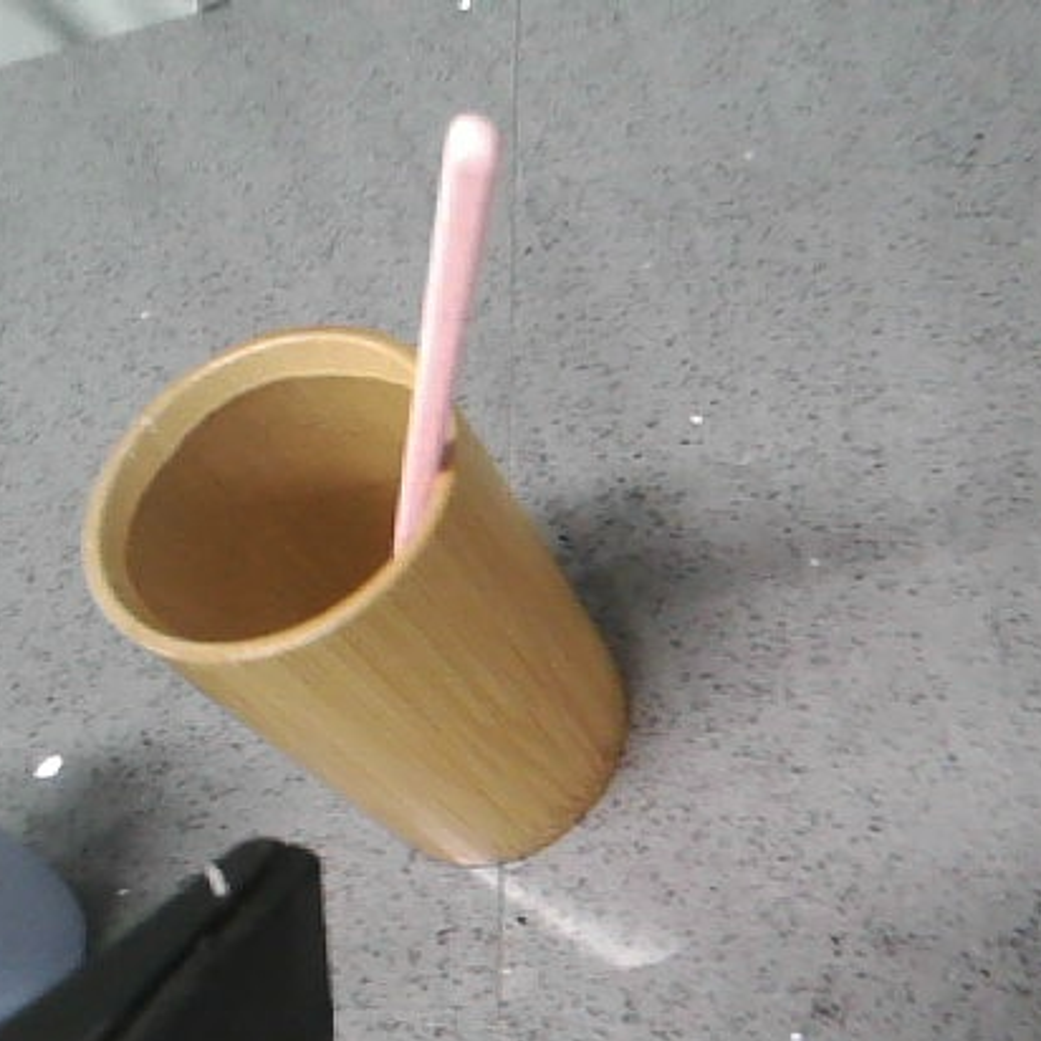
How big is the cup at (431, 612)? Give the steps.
Actual size ≈ 14.8 cm
Opposite edges: (150, 405), (618, 750)
Size in the image = √((618 − 150)² + (750 − 405)²) = 581 px
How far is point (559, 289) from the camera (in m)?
0.45
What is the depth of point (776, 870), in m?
0.32
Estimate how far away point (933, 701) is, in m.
0.34
